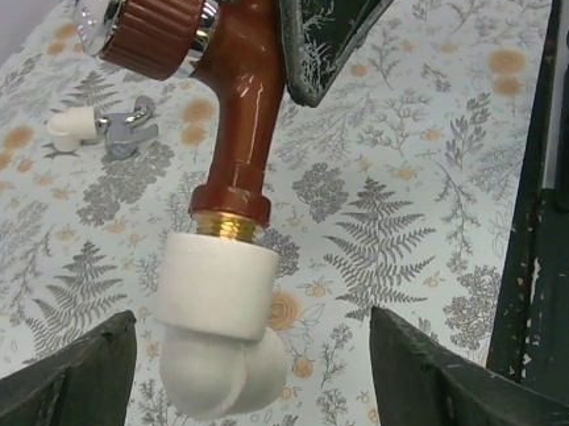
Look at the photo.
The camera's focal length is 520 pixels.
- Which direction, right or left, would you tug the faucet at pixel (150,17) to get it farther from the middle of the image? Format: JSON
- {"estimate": "left"}
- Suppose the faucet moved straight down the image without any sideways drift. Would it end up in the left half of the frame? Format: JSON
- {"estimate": "yes"}
